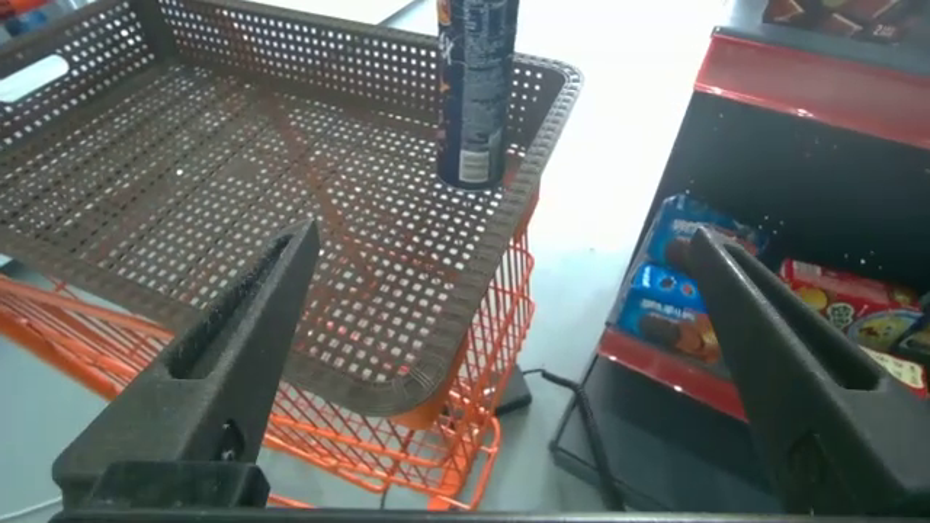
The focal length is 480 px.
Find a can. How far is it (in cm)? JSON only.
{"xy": [475, 21], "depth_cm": 31.2}
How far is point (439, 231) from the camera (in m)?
0.41
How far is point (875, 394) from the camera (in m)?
0.08
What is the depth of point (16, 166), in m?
0.46
